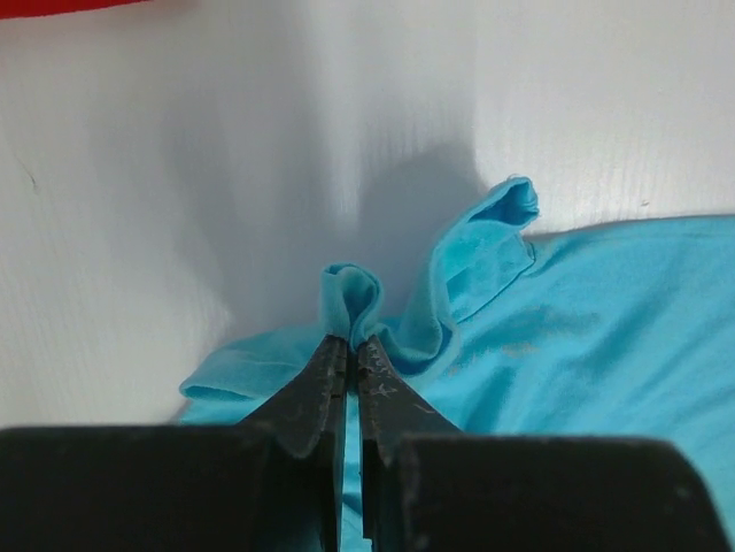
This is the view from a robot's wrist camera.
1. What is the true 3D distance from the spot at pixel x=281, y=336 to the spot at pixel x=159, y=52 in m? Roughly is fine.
Approximately 0.13 m
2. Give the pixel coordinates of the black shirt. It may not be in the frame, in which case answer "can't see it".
can't see it
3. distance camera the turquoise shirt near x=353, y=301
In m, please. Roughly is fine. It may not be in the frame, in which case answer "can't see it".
Approximately 0.15 m
